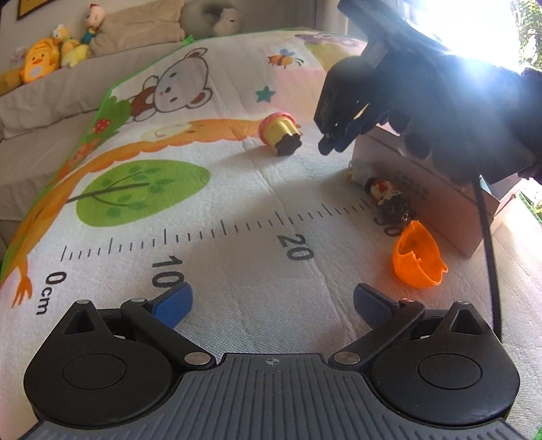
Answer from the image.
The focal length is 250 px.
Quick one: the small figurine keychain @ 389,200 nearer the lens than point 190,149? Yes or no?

Yes

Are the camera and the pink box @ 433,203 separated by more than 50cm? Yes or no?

No

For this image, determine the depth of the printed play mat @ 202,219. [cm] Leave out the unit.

21.9

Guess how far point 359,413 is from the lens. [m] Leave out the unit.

0.041

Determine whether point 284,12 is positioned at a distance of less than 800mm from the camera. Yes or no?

No

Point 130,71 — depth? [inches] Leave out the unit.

34.0

